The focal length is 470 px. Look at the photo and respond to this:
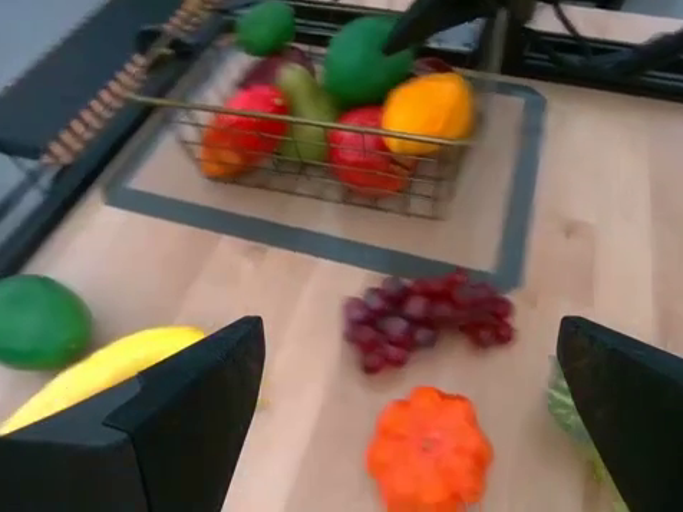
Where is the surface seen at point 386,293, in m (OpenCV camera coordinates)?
(0.033, 0.027, 0.339)

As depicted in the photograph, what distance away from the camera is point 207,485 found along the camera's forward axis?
0.08 metres

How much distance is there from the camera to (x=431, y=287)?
335 mm

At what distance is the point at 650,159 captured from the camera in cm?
45.0

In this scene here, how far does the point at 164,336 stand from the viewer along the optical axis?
345 mm

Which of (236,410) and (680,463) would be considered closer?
(680,463)

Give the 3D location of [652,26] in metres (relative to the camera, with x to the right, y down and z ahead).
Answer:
(0.398, -0.295, 0.570)

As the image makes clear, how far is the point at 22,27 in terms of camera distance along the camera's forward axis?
2.35 meters

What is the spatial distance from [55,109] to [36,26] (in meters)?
0.76

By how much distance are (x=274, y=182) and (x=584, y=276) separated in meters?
0.30

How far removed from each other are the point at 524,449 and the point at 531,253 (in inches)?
6.61

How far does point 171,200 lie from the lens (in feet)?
1.52

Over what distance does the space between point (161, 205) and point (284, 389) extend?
229mm

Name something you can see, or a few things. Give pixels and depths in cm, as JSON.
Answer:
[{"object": "orange pumpkin", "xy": [429, 449], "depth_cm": 26.4}]

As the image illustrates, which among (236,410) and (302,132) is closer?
(236,410)

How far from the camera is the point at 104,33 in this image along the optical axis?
225.2cm

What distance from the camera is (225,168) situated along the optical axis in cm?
44.5

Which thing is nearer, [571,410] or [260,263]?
[571,410]
